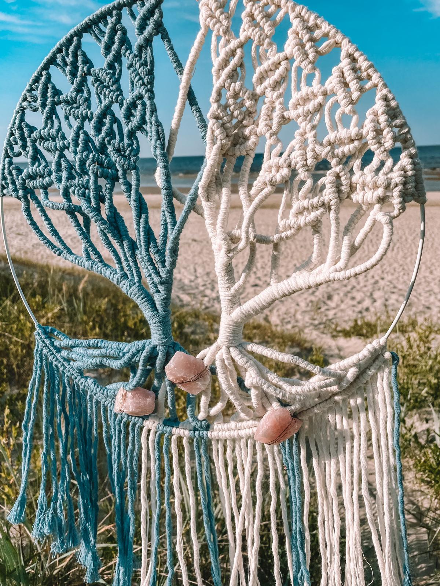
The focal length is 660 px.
Quick check: how far is the rose quartz crystal at (276, 426) from the spot at (270, 57) in metres? No need to be exact. Leave out the unit.
0.26
What distance is the rose quartz crystal at (276, 426) from the camera at in metres? No need to be exact. Leave out the unit.
0.48
quick q: the spot at (73, 375) farther from cam than the spot at (312, 274)? Reply YES or NO.
YES
